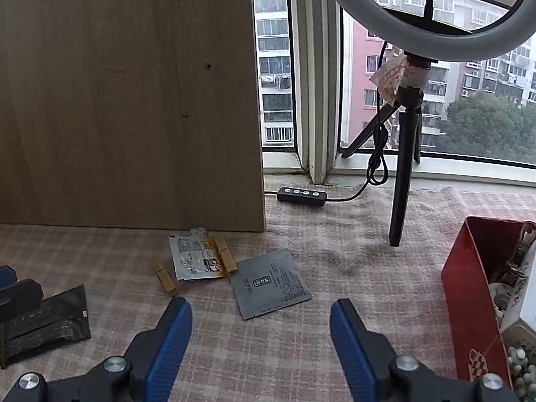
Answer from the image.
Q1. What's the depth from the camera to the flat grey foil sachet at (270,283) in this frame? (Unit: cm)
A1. 32.6 centimetres

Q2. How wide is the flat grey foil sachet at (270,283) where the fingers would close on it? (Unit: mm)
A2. 72 millimetres

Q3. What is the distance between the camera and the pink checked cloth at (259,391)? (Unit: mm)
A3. 243 millimetres

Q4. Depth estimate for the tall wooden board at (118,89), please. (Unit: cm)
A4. 31.9 centimetres

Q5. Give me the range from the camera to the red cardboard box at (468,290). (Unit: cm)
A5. 23.0 centimetres

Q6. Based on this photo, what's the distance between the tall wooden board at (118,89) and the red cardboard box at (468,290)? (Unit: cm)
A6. 43.1 centimetres

